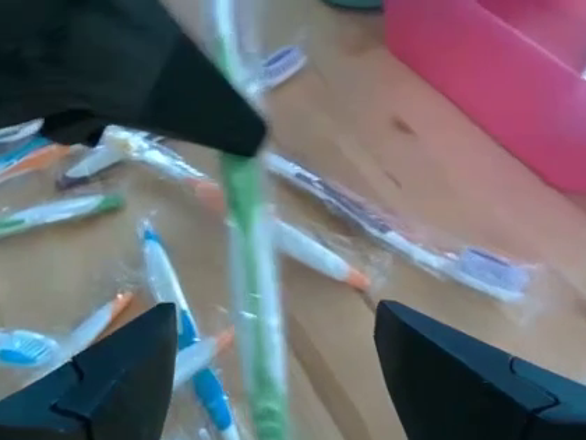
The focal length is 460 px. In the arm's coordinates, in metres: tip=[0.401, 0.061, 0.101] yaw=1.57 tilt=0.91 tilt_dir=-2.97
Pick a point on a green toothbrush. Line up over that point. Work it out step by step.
Green toothbrush: pixel (253, 263)
Going straight down, the gripper lands at: (322, 414)
Offset right in the picture ≈ -0.011 m
Offset up in the picture ≈ 0.025 m
Picture right, in the arm's axes = (cos(yaw), sin(yaw)) = (cos(1.57), sin(1.57)) = (0.001, 1.000)
Picture up, in the arm's axes = (-sin(yaw), cos(yaw)) = (-1.000, 0.001)
Move = offset right * picture right + offset up * picture up = -0.011 * (0.001, 1.000) + 0.025 * (-1.000, 0.001) = (-0.025, -0.011) m
Goal = tip + move = (0.401, 0.061) + (-0.025, -0.011) = (0.376, 0.050) m
Length of the move = sqrt((-0.025)^2 + (-0.011)^2) = 0.027 m
Lined up to begin with (within 0.02 m)? 0.027 >= 0.02, so no
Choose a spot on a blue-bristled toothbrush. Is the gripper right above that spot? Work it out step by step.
Blue-bristled toothbrush: pixel (17, 348)
Going straight down, the gripper lands at: (322, 414)
Offset right in the picture ≈ -0.144 m
Offset up in the picture ≈ 0.031 m
Picture right, in the arm's axes = (cos(yaw), sin(yaw)) = (cos(1.57), sin(1.57)) = (0.001, 1.000)
Picture up, in the arm's axes = (-sin(yaw), cos(yaw)) = (-1.000, 0.001)
Move = offset right * picture right + offset up * picture up = -0.144 * (0.001, 1.000) + 0.031 * (-1.000, 0.001) = (-0.031, -0.144) m
Goal = tip + move = (0.401, 0.061) + (-0.031, -0.144) = (0.370, -0.083) m
Length of the move = sqrt((-0.031)^2 + (-0.144)^2) = 0.147 m
Lined up (within 0.02 m)? 0.147 >= 0.02, so no
